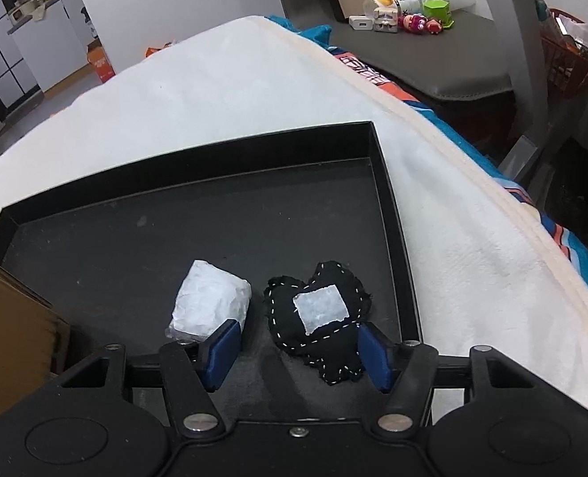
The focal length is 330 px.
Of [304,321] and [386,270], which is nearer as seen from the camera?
[304,321]

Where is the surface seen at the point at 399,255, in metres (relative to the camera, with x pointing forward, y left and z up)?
(0.166, -0.055, -0.008)

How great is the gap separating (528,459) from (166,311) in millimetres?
201

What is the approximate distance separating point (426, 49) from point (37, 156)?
2.042 feet

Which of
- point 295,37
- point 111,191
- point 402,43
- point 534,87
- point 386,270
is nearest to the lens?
point 386,270

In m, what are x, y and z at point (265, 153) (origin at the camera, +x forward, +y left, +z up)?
(0.232, 0.020, 0.062)

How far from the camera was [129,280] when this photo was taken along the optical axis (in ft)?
0.704

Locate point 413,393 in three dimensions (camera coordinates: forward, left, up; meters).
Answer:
(0.065, -0.027, -0.035)

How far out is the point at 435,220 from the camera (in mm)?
192

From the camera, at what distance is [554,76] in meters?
0.285

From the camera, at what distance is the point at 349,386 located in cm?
15.6

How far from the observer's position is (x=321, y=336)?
0.158 m

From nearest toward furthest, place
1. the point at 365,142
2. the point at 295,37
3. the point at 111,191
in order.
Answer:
the point at 365,142 < the point at 111,191 < the point at 295,37

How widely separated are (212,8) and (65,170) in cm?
122.6

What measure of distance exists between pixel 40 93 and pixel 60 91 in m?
0.475

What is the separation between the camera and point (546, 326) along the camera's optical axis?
141 mm

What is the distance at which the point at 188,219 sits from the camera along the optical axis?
232 millimetres

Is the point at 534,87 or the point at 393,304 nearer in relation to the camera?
the point at 393,304

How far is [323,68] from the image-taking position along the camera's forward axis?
32.1 centimetres

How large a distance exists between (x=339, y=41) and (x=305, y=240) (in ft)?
1.398

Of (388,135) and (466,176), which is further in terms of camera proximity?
(388,135)

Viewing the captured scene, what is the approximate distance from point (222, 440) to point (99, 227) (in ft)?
0.843

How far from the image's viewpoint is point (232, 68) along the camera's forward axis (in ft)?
1.240
